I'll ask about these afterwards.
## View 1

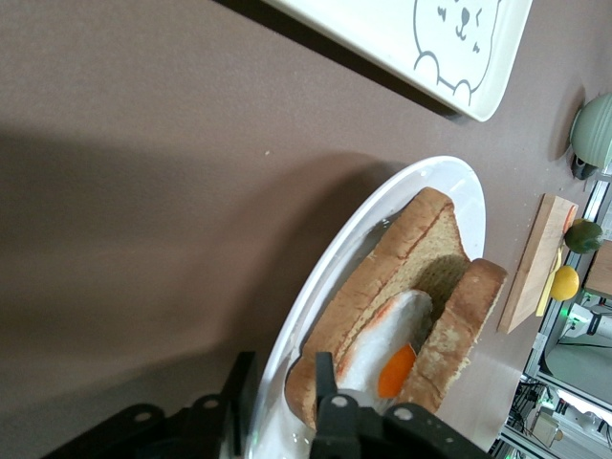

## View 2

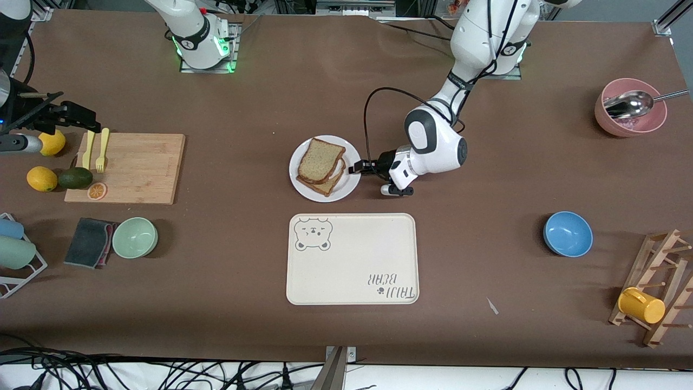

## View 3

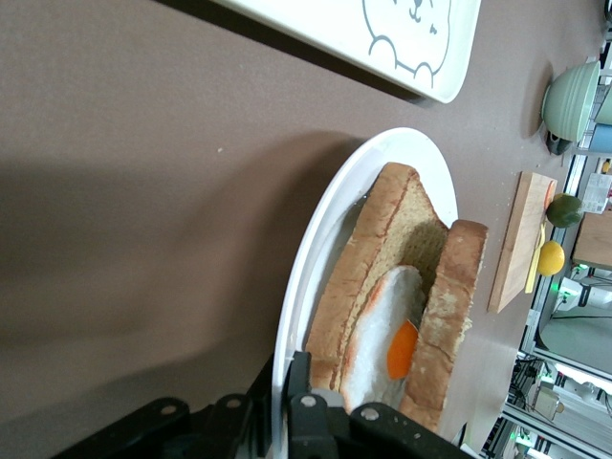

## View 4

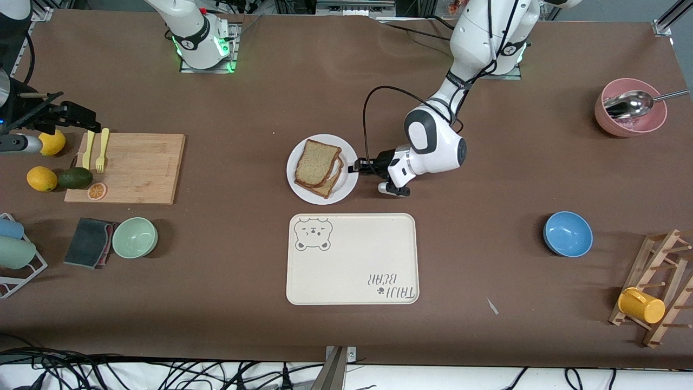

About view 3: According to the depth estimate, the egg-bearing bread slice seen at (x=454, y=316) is 0.171 metres from the camera.
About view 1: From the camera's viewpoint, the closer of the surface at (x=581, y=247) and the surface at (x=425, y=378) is the surface at (x=425, y=378).
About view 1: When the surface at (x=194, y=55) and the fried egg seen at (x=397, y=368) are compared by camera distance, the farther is the fried egg seen at (x=397, y=368).
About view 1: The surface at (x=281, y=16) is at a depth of 0.129 metres.
